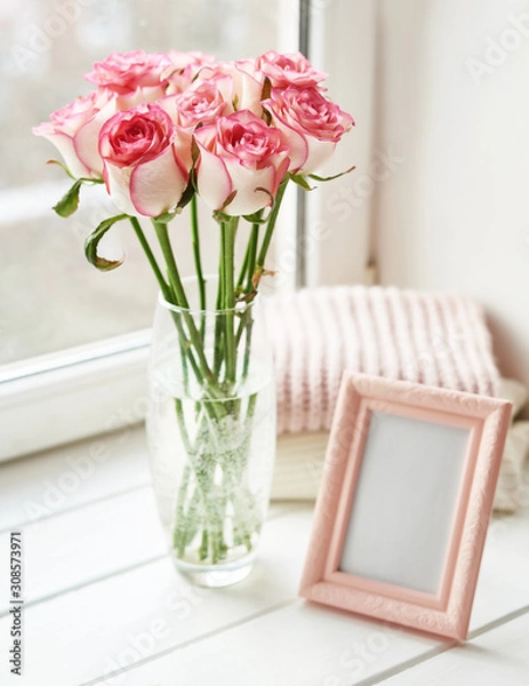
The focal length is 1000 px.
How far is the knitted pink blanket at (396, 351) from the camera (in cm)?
106.8
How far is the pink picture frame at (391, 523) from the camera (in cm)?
86.6
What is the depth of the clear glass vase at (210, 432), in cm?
87.6
